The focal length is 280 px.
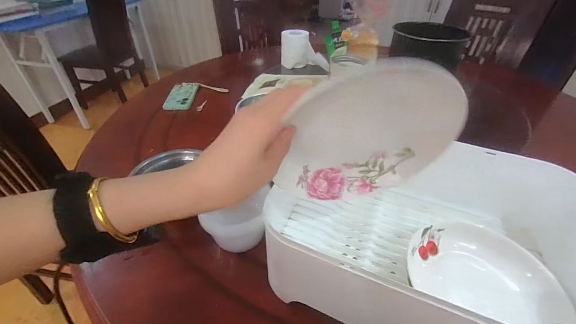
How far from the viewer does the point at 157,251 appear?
445mm

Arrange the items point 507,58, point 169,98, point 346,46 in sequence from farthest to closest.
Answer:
point 507,58, point 169,98, point 346,46

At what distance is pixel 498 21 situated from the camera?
1.19 m

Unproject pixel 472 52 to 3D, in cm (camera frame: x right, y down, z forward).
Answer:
(81.5, -48.1, 127.3)

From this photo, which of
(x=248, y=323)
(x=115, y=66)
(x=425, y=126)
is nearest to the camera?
(x=425, y=126)

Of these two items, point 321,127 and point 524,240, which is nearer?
point 321,127

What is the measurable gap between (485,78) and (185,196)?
1412mm

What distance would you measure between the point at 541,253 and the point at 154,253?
593 mm

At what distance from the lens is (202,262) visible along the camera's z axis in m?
0.44

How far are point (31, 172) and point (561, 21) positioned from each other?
289.3cm

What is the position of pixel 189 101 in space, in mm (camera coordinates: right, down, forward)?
(-300, -181, 847)

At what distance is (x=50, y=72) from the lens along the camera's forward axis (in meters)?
1.96

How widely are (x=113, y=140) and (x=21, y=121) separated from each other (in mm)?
595

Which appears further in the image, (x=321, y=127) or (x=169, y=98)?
(x=169, y=98)

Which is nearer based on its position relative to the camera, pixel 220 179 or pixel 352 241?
pixel 220 179

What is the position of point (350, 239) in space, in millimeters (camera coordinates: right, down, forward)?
(100, 125, 448)

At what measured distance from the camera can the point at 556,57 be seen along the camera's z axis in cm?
184.4

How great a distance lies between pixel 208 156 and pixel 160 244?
0.30 metres

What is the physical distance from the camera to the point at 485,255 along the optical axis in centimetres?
38.1

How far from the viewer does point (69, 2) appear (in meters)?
2.10

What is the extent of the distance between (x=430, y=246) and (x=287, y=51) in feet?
2.63

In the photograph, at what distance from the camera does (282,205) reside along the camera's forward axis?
1.585ft

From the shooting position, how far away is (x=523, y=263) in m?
0.36
